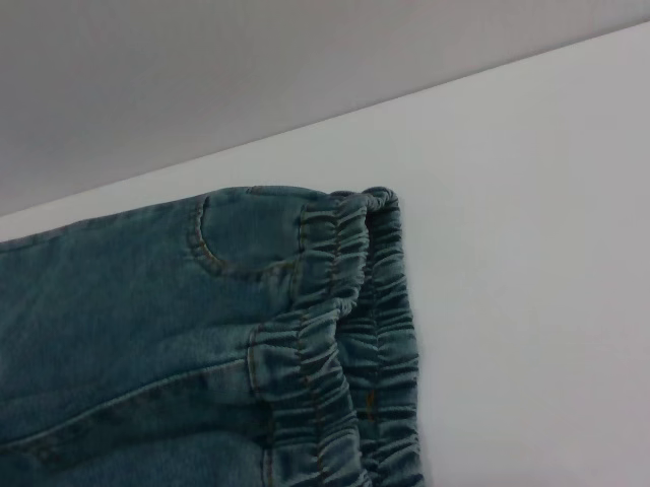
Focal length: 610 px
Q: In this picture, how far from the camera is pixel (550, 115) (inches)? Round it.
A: 14 inches.
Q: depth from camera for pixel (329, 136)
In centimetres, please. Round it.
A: 41 centimetres.
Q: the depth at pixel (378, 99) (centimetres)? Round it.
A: 41 centimetres.
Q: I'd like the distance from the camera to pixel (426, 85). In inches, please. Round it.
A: 16 inches.
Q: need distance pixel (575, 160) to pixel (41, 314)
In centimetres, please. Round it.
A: 33 centimetres.
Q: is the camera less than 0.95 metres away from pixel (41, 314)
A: Yes.
